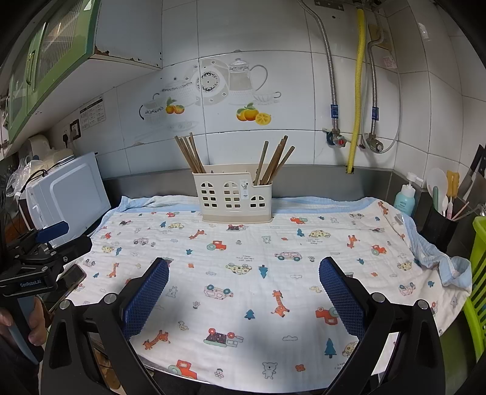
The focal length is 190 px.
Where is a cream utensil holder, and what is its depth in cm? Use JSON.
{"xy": [232, 197], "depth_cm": 46.1}
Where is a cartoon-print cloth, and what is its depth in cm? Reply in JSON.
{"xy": [243, 273], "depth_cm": 34.3}
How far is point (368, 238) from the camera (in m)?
0.38
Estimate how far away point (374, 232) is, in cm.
39.8
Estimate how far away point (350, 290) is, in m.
0.07
